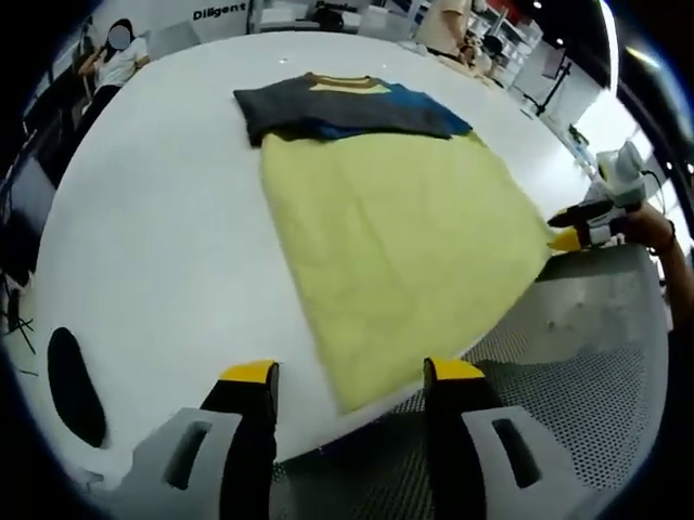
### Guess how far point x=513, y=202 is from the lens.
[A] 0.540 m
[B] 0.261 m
[B]

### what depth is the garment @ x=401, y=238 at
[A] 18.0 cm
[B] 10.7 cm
[A]

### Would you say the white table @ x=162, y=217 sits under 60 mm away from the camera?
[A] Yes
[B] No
[B]

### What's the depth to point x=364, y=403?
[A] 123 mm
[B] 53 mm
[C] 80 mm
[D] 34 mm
[A]

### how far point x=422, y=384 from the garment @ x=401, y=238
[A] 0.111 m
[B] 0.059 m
[A]

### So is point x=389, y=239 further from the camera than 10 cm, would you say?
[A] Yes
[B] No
[A]

